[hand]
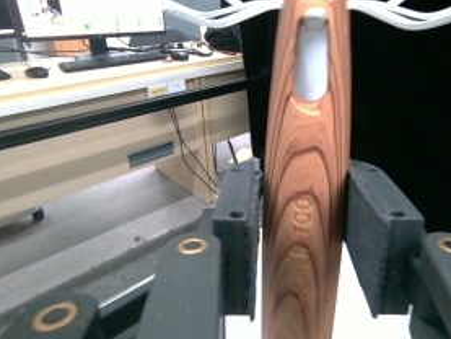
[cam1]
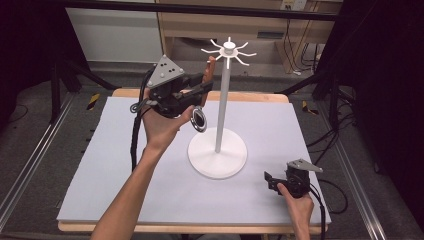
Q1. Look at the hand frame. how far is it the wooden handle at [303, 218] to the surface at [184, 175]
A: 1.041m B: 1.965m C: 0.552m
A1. B

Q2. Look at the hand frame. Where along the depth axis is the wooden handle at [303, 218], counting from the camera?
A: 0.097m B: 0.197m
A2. A

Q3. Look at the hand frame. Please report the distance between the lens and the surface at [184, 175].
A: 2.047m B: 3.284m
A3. A

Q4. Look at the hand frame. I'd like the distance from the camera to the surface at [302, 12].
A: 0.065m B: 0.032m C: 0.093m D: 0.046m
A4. C

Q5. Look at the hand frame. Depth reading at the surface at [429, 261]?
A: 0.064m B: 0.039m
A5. A

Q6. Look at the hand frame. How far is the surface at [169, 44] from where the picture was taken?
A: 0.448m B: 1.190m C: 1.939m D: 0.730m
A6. C

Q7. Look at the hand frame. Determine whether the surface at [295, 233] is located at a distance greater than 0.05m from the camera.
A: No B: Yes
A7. B

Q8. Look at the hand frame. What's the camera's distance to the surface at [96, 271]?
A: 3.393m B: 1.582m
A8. B

